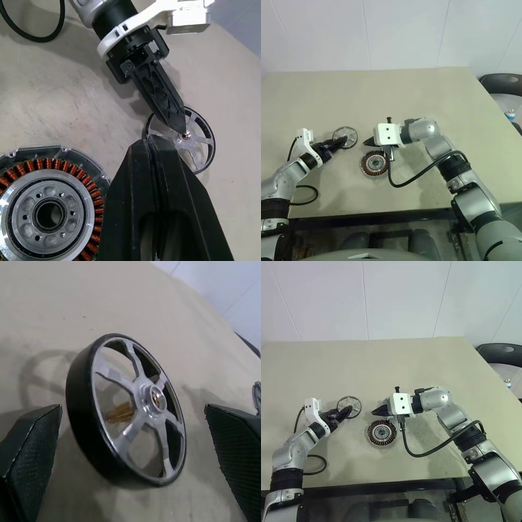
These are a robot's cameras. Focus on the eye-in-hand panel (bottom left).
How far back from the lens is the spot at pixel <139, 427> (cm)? 10.2 centimeters
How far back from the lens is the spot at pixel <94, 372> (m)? 0.094 meters
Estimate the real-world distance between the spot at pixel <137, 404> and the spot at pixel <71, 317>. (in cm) 10.9 centimeters
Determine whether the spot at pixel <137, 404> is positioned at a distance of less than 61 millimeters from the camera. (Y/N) N
